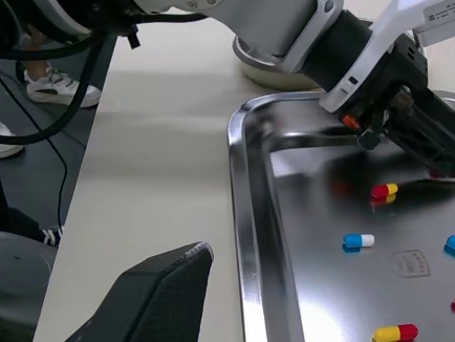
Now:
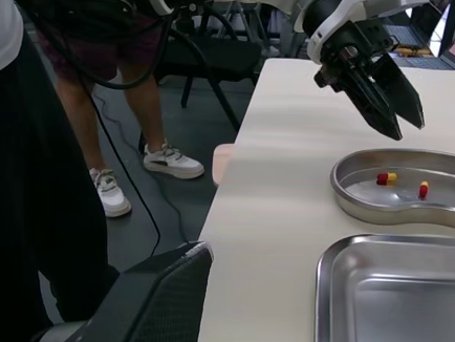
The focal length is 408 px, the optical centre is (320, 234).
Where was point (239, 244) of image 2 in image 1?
[142, 123]
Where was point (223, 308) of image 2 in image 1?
[134, 182]
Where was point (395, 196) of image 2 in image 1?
hidden
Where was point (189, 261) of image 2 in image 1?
on the gripper
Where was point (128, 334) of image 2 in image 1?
on the gripper
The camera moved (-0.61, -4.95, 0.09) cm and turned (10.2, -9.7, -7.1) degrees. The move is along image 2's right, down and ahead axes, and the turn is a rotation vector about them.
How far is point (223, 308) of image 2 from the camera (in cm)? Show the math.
Same point in image 1: (134, 182)
Lens distortion: small
Without the rotation = (134, 182) rotated by (-10.2, 9.7, 7.1) degrees = (216, 239)
Shift in y = 239 - 308 = -69 px
Pixels from centre = 239 - 234 = 5 px
Depth = (focal length × move down - pixels from centre × move ahead) / shift = (408 × (-4.95) - 5 × 0.09) / (-69) = (-2019.6 - 0.45) / (-69) = -2020.05 / (-69) = 29.3 cm
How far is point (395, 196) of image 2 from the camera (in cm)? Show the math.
Same point in image 1: hidden, so can't triangulate
Depth by eye ≈ 39.7 cm
